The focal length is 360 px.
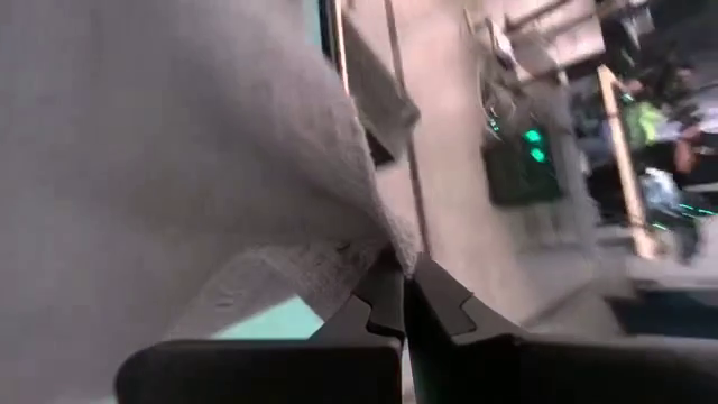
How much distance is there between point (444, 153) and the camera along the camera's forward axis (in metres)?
2.405

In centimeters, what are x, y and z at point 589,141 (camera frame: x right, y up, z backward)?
(189.3, 50.8, -297.0)

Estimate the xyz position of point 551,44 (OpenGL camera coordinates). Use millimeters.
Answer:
(1649, 1372, -3102)

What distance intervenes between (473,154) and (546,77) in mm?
1151

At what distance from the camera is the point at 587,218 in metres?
3.098

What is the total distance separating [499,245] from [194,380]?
9.249 feet

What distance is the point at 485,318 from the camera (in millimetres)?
65

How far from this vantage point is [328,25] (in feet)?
1.739

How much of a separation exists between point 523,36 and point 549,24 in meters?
0.213

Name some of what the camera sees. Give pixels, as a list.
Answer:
- fabric (168,168)

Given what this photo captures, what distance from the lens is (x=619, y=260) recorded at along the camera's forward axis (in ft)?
10.795

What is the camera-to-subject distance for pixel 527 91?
10.354 feet

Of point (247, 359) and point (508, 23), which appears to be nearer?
point (247, 359)

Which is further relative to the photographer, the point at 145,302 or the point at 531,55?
the point at 531,55

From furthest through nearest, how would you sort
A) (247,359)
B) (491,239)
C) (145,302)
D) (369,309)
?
(491,239), (145,302), (369,309), (247,359)

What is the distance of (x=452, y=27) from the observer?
9.360ft

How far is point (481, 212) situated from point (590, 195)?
3.796 ft

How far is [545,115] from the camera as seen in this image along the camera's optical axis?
312.8 cm
